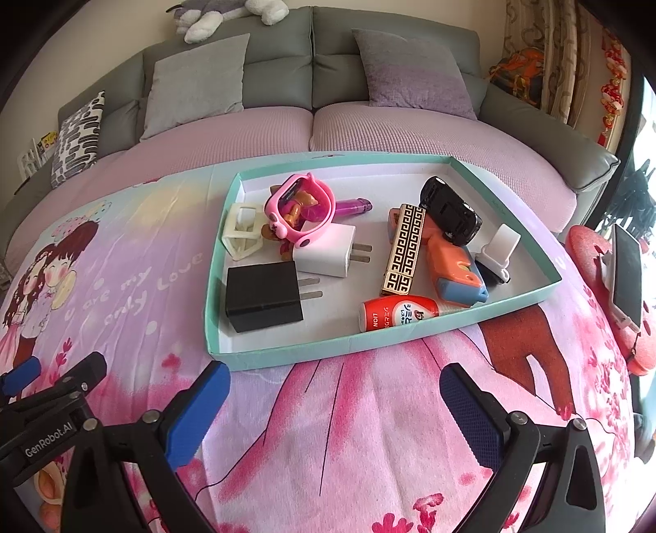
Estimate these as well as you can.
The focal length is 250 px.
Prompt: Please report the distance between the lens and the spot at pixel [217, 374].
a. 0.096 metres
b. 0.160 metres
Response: a. 0.096 metres

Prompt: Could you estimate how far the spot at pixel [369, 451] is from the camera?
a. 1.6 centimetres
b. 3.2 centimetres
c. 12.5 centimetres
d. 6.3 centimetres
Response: c. 12.5 centimetres

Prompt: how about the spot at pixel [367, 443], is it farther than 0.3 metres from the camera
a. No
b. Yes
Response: a. No

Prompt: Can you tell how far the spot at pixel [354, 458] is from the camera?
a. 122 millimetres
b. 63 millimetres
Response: a. 122 millimetres

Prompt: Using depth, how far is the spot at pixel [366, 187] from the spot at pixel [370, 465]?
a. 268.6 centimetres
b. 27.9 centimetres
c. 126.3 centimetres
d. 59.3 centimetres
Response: b. 27.9 centimetres

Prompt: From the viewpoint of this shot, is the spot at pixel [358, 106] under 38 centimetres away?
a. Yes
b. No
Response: b. No

